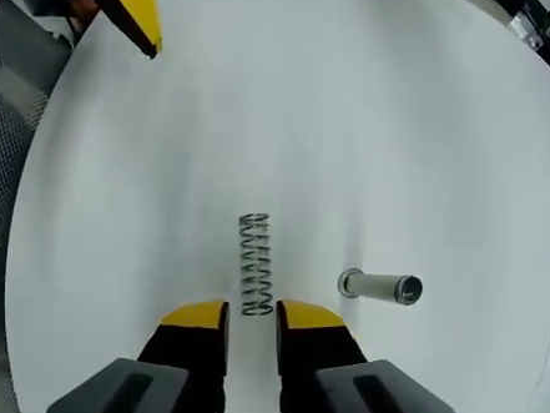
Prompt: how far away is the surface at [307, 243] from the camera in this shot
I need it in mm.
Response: 141

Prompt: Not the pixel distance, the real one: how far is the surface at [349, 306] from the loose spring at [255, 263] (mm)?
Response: 58

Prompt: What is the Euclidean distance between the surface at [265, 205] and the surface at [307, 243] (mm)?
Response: 31

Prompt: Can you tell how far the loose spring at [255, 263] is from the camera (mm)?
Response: 134

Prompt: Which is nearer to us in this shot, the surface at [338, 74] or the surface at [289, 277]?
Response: surface at [289, 277]

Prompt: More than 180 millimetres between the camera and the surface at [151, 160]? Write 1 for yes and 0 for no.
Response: 0

